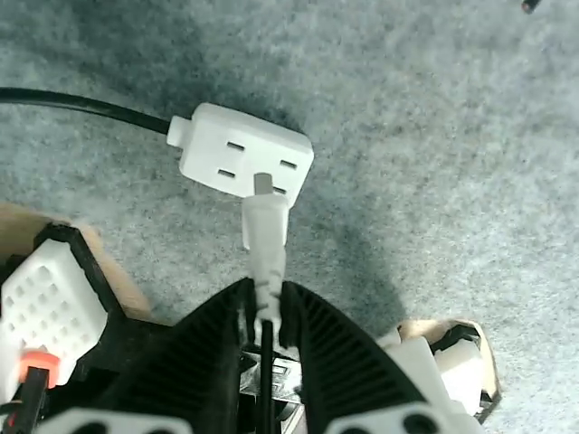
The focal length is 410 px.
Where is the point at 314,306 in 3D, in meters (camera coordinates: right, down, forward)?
(0.004, 0.025, 0.115)

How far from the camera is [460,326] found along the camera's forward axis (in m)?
0.23

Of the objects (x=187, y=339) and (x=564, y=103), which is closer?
(x=187, y=339)

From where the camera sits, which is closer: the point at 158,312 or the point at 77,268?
the point at 77,268

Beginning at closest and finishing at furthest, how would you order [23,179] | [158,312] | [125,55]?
[125,55]
[23,179]
[158,312]

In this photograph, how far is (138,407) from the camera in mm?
78

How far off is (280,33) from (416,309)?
0.517 ft

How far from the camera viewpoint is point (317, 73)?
0.16 m

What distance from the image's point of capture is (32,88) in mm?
159

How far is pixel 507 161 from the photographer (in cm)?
18.5

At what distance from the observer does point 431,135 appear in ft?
0.58

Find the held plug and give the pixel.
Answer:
(265, 237)

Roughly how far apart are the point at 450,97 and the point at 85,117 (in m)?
0.15

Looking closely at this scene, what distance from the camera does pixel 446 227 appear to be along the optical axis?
20.0 centimetres

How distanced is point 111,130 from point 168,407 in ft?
0.41

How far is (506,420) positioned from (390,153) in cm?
22.1

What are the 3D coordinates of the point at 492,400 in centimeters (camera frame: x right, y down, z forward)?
(12.7, 12.1, 27.0)

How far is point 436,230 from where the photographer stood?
0.660 feet
